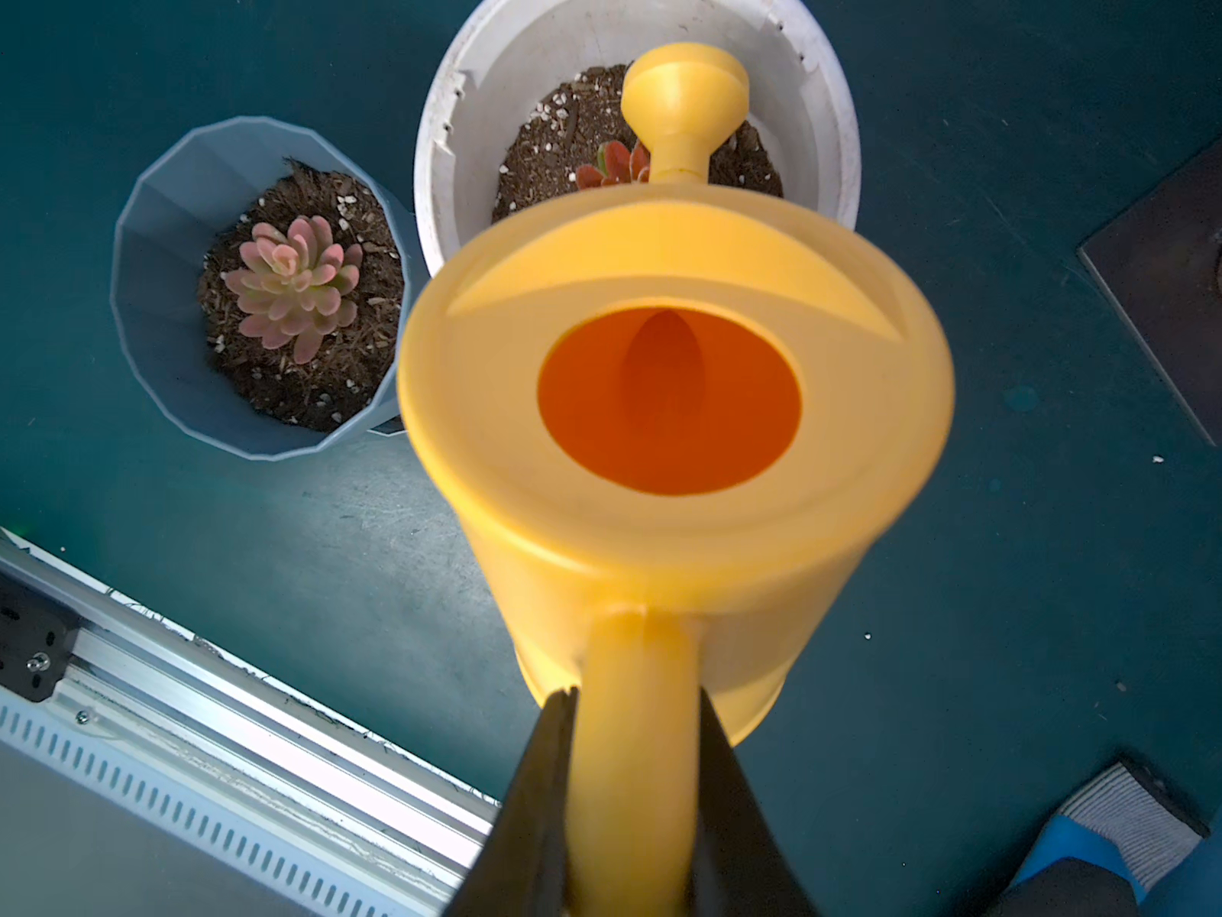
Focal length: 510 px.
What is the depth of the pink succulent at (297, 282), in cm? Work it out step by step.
Actual size ≈ 6.3 cm
Endpoints: (261, 343), (330, 228)
Size in the image = sqrt((330 - 261)^2 + (343 - 228)^2) = 134 px
Depth = focal length * actual size / size in the image = 510 * 6.3 / 134 = 24.0 cm
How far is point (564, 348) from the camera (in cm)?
8.6
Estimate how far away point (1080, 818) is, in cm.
35.2
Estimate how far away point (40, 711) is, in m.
0.40
